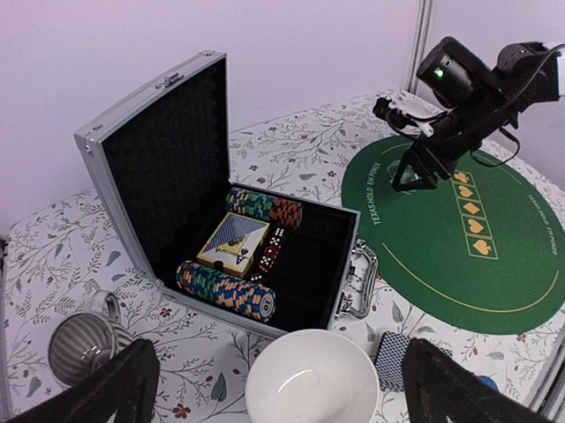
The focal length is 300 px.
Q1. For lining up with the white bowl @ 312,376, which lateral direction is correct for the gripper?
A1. Right

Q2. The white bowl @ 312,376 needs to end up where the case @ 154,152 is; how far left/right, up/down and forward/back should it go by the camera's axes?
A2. 0.153 m to the left, 0.224 m up and 0.004 m back

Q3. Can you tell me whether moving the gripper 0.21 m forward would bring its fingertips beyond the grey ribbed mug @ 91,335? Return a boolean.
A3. True

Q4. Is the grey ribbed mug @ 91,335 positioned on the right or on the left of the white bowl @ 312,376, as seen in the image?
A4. Left

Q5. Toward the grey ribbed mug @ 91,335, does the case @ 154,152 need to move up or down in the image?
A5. Down

